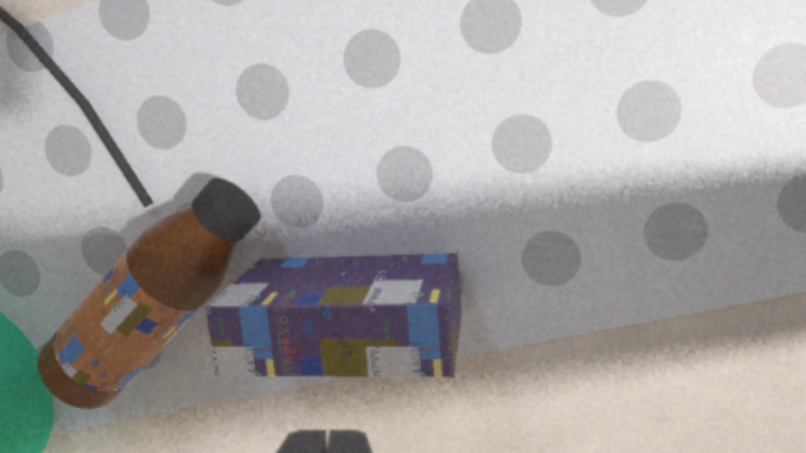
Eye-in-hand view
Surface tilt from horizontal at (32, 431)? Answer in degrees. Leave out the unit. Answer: 85
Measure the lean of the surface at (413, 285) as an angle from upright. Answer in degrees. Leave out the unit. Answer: 0
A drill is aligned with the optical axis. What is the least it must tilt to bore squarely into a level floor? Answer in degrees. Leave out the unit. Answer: 17
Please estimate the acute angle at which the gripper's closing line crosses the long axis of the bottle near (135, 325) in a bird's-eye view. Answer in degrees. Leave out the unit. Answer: 47
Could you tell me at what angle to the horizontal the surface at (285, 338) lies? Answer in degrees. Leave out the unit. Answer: 0
